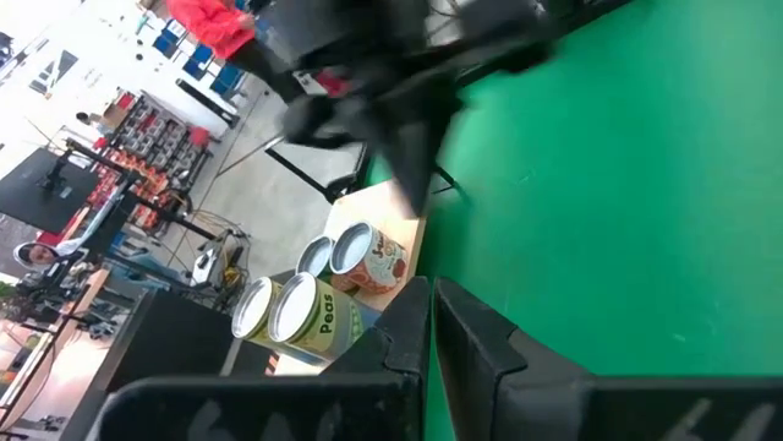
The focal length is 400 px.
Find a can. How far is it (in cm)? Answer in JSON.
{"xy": [319, 320], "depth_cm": 34.5}
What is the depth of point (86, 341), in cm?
325.6
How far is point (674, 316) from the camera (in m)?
0.276
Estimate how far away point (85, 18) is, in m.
4.803
